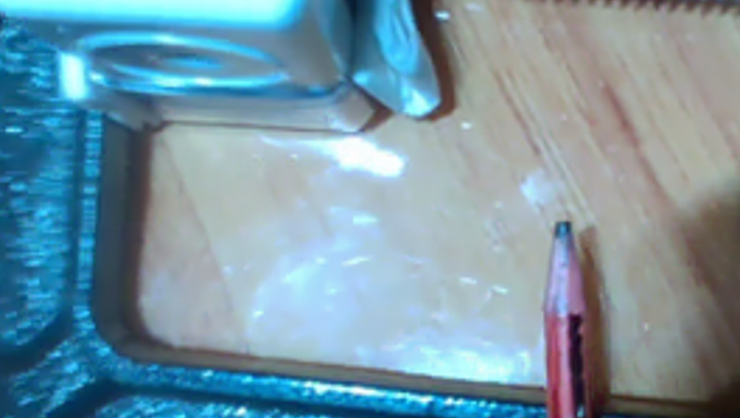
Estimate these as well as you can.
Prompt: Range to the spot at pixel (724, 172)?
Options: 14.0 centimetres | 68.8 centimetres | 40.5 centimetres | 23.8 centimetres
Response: 23.8 centimetres

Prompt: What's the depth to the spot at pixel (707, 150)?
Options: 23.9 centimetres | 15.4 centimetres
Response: 23.9 centimetres

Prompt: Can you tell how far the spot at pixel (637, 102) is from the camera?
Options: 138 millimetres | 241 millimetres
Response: 241 millimetres

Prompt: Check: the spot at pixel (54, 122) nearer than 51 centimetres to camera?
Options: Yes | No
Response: Yes

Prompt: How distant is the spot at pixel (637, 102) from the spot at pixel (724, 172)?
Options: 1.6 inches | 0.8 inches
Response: 0.8 inches

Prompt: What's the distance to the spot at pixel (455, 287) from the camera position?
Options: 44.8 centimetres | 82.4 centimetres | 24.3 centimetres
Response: 24.3 centimetres

